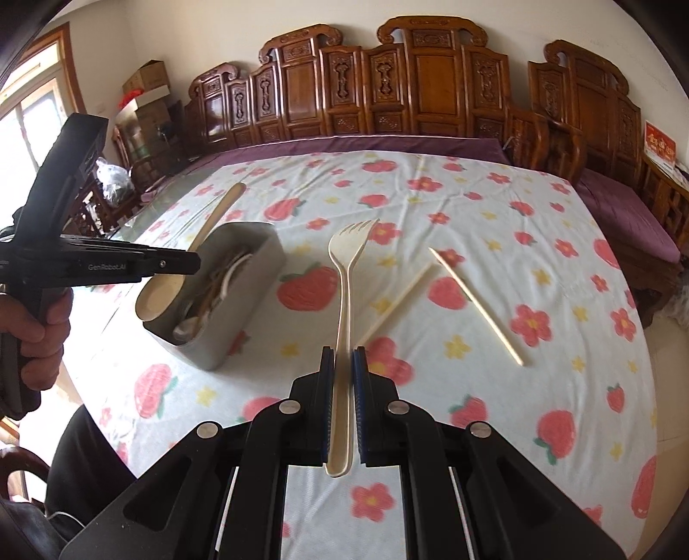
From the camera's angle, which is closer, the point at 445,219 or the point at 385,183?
the point at 445,219

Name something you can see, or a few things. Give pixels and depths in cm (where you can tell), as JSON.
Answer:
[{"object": "bin", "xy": [254, 275], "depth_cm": 30.7}, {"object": "cream fork", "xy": [346, 275]}, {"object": "spoon bowl", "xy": [159, 293], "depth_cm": 21.1}]

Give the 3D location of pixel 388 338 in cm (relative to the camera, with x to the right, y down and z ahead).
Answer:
(4.6, 4.8, 26.2)

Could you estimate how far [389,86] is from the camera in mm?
961

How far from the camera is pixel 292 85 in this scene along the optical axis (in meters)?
1.106

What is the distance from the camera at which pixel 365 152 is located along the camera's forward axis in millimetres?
631

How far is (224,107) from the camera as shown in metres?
1.311

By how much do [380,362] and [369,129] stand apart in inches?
48.74

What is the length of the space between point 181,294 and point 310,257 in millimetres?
194

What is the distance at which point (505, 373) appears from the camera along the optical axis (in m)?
0.211

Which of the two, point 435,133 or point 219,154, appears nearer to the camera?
point 435,133

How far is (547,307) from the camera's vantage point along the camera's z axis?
24.6cm

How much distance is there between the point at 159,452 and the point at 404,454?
11.27 inches

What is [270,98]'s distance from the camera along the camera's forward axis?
3.897 feet

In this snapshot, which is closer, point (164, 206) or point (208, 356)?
point (208, 356)

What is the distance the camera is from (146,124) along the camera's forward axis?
48.30 inches

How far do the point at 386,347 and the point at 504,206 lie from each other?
1.127ft

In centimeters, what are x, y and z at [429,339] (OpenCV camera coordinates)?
(8.6, 4.9, 25.3)
